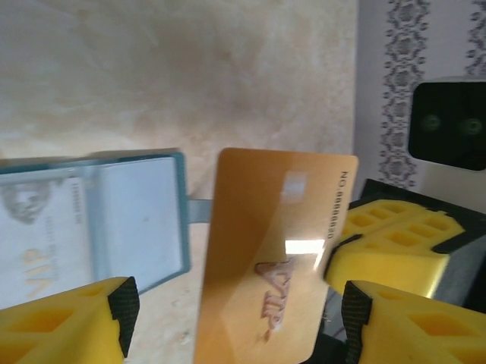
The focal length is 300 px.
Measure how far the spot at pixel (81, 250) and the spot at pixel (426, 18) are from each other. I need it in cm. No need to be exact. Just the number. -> 67
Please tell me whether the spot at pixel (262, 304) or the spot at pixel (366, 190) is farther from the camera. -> spot at pixel (366, 190)
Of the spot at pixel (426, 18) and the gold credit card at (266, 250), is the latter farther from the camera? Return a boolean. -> false
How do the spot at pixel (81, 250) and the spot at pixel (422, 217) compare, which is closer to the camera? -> spot at pixel (422, 217)
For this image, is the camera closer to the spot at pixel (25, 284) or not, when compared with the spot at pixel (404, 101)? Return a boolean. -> true
